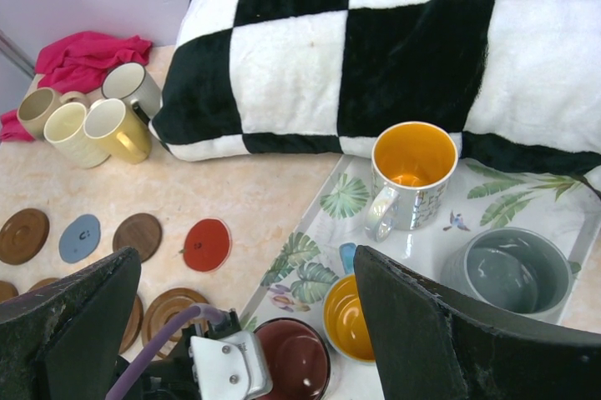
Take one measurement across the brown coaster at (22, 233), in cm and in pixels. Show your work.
Physical size: about 11.3 cm
Edges: (0, 259), (44, 214)
Apparent size = sqrt((44 - 0)^2 + (259 - 214)^2) = 63 px
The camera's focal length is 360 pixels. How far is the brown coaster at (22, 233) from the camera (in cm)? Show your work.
Distance = focal length * physical size / apparent size = 360 * 11.3 / 63 = 64.6 cm
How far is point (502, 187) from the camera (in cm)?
46.6
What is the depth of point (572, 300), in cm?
39.7
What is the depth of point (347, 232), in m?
0.496
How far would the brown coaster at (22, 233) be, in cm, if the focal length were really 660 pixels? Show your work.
Distance = focal length * physical size / apparent size = 660 * 11.3 / 63 = 118.4 cm
